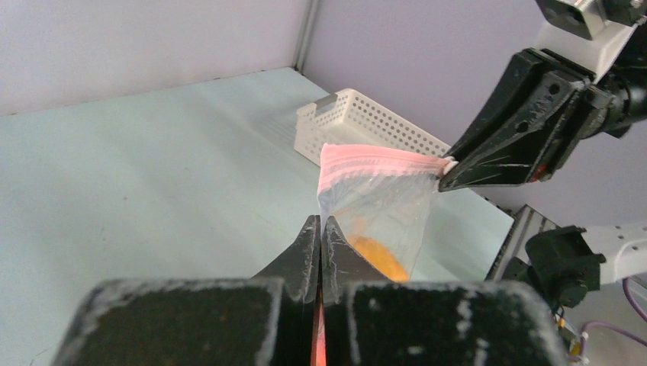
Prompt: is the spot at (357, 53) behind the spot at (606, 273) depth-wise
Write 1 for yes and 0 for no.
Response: 1

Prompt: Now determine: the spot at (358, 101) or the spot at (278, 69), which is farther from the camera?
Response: the spot at (278, 69)

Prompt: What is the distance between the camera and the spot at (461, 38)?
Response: 71.1 centimeters

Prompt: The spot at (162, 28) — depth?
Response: 62.4 centimeters

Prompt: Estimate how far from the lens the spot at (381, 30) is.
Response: 81.2 centimeters

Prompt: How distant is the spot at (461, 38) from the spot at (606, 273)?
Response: 52.8 centimeters

